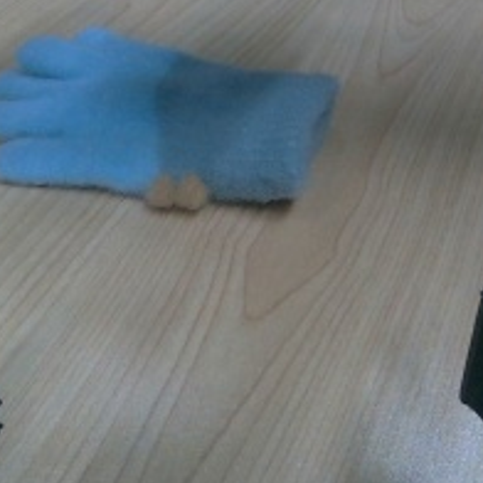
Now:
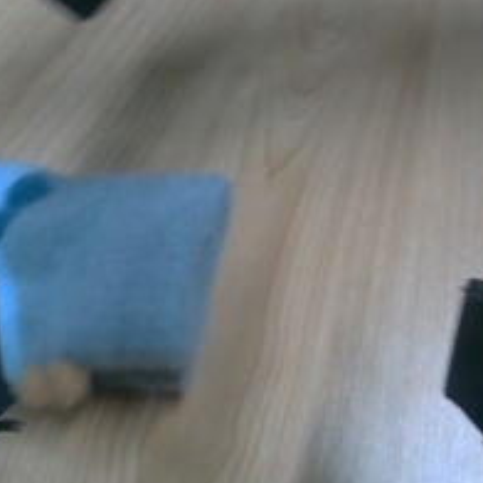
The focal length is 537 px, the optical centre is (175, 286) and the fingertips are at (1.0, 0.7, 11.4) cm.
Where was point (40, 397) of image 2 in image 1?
[167, 199]
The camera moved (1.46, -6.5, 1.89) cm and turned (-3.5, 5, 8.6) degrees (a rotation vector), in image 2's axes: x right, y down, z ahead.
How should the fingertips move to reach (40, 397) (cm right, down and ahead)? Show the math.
In image 1: (167, 199)
Lens distortion: small
Without the rotation = (167, 199) rotated by (3.5, -5, -8.6) degrees = (104, 170)
Shift in y = 170 - 397 = -227 px
Pixels from centre = 170 - 286 = -116 px
Depth = (focal length · move down - pixels from centre · move ahead) / shift = (537 · (-6.5) - (-116) · 1.89) / (-227) = (-3490.5 - (-219.24)) / (-227) = -3271.26 / (-227) = 14.4 cm
Right of the camera = (x - centre x) · depth / focal length = (40 - 175) · 14.4 / 537 = -3.6 cm
Down from the camera = (y - centre y) · depth / focal length = (397 - 286) · 14.4 / 537 = 3.0 cm
From the fingertips = (right, down, depth) - fingertips = (-3.6, 3.0, 14.4) - (1.0, 0.7, 11.4) = (-4.6, 2.3, 3.0) cm
If I closed now, would that point be between the fingertips? no
